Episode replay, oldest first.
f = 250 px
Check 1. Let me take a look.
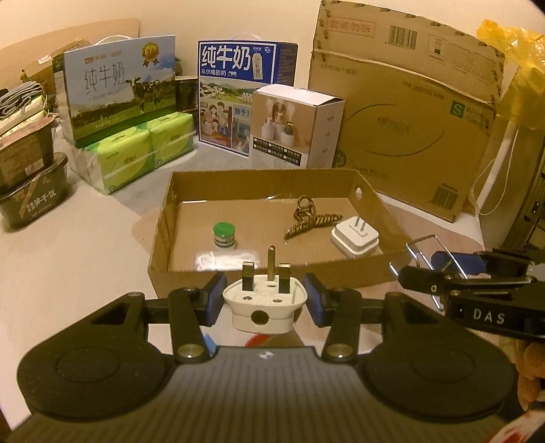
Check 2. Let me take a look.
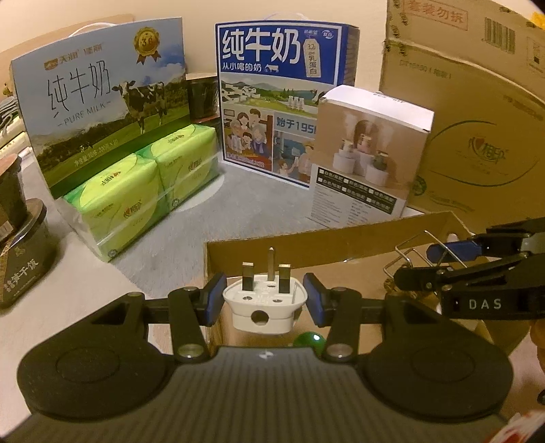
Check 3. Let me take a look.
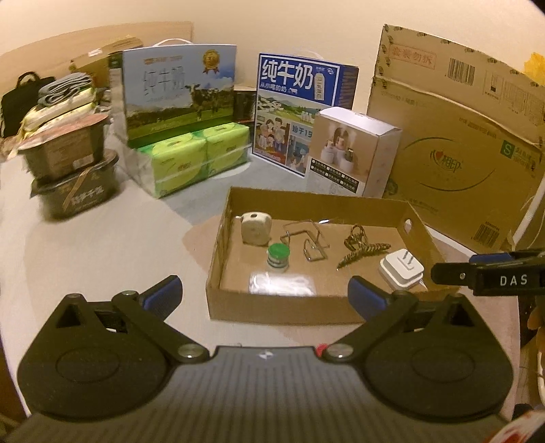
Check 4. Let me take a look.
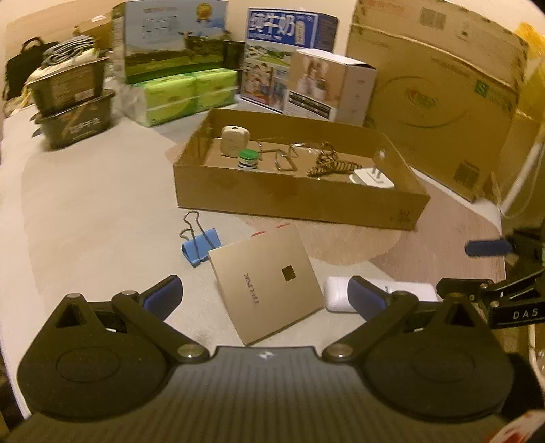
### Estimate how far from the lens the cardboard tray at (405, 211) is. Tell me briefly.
Approximately 30.8 cm.

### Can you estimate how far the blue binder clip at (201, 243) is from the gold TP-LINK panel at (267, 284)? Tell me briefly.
Looks like 8.7 cm.

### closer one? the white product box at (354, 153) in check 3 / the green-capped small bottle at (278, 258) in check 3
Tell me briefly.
The green-capped small bottle sits closer.

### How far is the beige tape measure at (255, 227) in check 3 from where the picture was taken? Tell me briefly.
Close to 37.4 cm.

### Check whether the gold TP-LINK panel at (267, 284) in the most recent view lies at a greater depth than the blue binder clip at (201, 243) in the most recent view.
no

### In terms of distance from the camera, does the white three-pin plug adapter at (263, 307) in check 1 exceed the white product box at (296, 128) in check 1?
no

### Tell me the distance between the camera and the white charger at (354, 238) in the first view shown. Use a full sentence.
The camera is 35.4 cm from the white charger at (354, 238) in the first view shown.

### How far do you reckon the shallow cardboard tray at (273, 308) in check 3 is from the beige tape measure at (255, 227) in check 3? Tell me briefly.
Looks like 14.1 cm.

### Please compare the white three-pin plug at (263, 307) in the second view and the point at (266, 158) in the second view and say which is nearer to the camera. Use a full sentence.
The white three-pin plug at (263, 307) in the second view is in front.

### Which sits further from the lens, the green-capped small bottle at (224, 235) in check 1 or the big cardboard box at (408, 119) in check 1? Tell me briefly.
The big cardboard box is further away.

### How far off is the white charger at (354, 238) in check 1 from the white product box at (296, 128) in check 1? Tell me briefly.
Roughly 20.3 cm.

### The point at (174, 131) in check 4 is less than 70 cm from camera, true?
yes

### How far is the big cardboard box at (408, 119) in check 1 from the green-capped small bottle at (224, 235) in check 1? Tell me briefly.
Straight line: 39.9 cm.

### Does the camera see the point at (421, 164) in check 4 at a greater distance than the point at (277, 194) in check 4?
yes

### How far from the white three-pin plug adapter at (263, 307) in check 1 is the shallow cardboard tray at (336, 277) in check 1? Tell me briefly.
Close to 19.2 cm.

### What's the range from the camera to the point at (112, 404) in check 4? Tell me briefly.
About 3.5 cm from the camera.

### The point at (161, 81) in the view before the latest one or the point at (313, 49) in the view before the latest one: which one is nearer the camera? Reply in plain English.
The point at (161, 81) in the view before the latest one, it seems.

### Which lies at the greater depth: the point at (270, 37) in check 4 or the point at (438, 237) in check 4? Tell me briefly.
Probably the point at (270, 37) in check 4.

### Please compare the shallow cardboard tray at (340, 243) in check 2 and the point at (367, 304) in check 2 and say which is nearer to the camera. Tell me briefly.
the point at (367, 304) in check 2

